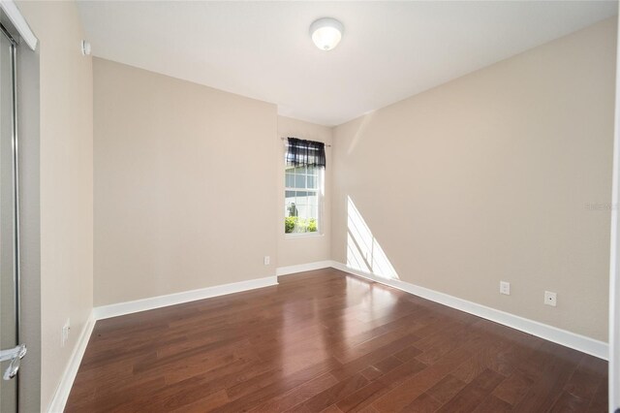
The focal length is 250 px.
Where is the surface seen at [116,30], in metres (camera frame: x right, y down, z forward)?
(-1.68, -1.53, 2.18)

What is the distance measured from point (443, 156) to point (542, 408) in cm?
242

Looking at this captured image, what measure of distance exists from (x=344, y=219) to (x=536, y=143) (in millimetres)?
2807

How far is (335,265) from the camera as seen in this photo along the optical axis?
476 centimetres

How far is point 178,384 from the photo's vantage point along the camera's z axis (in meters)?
1.68

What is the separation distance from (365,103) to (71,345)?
13.2ft

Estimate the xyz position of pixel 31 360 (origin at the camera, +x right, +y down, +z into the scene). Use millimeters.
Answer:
(-1303, 718, 1172)

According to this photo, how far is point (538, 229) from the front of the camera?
2.33 metres

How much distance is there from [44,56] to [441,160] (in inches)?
138

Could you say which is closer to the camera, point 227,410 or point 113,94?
point 227,410

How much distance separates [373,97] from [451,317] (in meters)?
2.90

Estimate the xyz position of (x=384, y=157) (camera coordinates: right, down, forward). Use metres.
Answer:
(1.13, -0.75, 3.83)

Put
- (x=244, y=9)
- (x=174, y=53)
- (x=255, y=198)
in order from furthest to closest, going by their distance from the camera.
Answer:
1. (x=255, y=198)
2. (x=174, y=53)
3. (x=244, y=9)

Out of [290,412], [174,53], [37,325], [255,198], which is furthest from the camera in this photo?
[255,198]

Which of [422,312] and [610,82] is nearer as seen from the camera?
[610,82]

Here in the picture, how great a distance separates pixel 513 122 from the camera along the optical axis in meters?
2.47

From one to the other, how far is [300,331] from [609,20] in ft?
11.9

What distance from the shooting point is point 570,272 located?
7.08ft

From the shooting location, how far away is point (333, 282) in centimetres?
387

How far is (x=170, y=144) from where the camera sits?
2.96 m

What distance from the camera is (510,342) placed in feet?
7.23

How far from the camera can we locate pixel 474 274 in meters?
2.79

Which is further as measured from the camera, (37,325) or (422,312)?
(422,312)
